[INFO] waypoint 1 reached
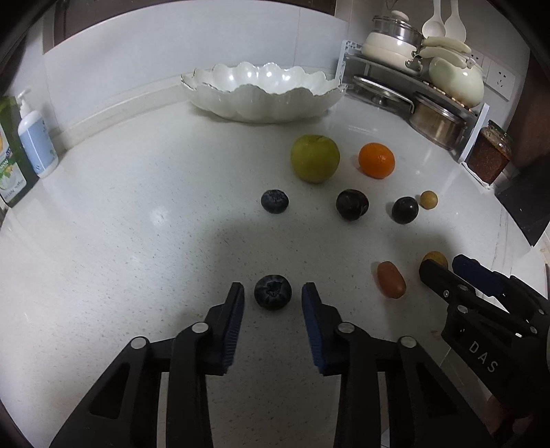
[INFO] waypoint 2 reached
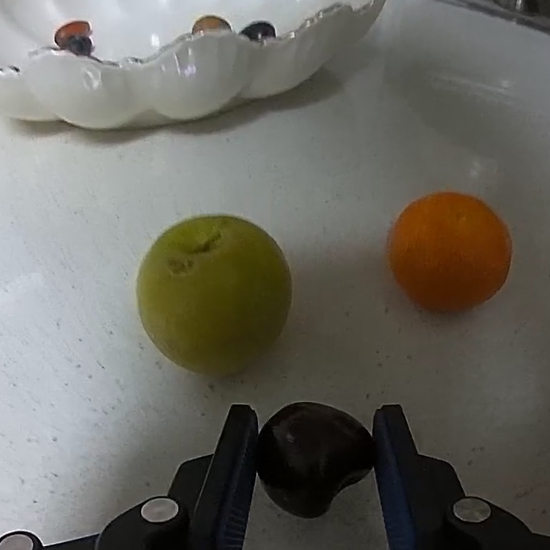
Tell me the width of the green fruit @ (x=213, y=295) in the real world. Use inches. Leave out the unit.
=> 1.8
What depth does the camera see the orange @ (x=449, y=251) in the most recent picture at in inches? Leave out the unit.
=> 6.3
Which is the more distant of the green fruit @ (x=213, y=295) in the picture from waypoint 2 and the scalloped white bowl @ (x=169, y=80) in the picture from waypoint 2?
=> scalloped white bowl
